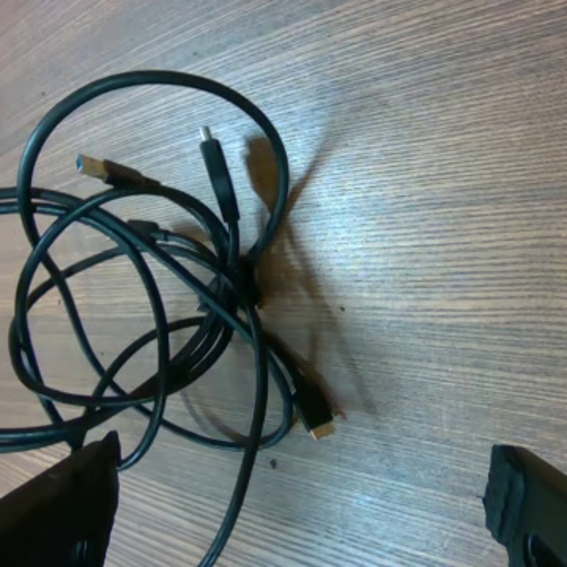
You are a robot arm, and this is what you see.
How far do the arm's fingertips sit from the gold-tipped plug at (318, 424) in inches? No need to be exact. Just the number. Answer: 7
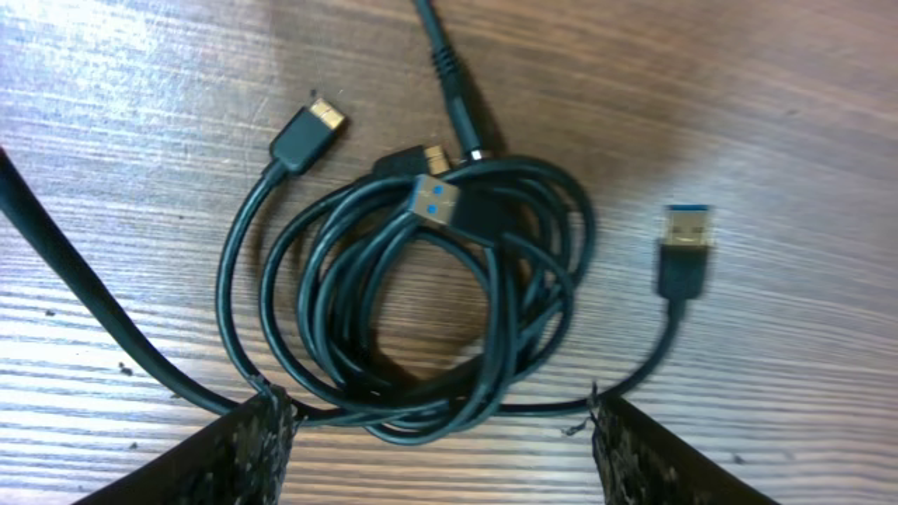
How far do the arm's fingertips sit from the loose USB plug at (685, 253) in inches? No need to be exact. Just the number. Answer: 6
